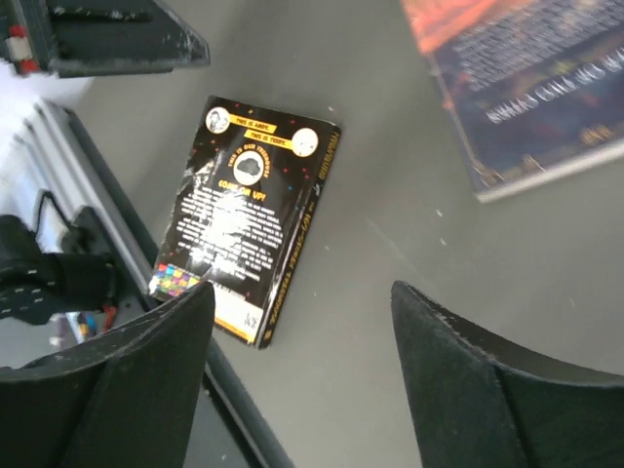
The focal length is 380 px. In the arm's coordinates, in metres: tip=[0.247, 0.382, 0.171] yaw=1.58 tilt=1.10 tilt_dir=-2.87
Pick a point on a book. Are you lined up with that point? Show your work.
Book: pixel (258, 165)
Spot straight below the gripper: (399, 294)
Gap right in the picture ≈ -0.112 m
Gap up in the picture ≈ 0.111 m
Picture right, in the arm's axes = (cos(yaw), sin(yaw)) = (cos(1.58), sin(1.58)) = (-0.009, 1.000)
Picture up, in the arm's axes = (-sin(yaw), cos(yaw)) = (-1.000, -0.009)
Move = gap right × picture right + gap up × picture up = -0.112 × (-0.009, 1.000) + 0.111 × (-1.000, -0.009) = (-0.110, -0.113) m
Target = tip + move = (0.247, 0.382) + (-0.110, -0.113) = (0.137, 0.269) m
Length of the move = √((-0.110)² + (-0.113)²) = 0.158 m
Lined up (within 0.02 m)? 0.158 ≥ 0.02, so no
